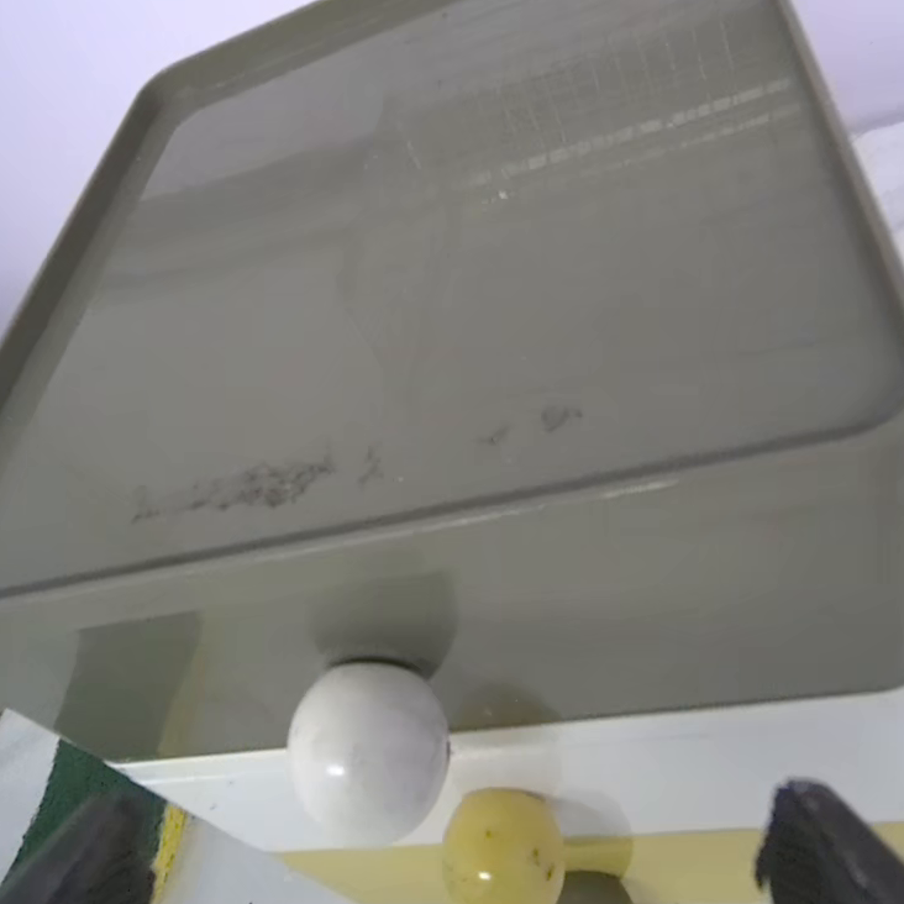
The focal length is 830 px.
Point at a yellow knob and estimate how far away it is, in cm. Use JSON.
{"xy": [506, 867], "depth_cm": 18.2}
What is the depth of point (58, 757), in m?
0.379
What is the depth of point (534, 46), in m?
0.212
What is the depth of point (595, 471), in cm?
12.4
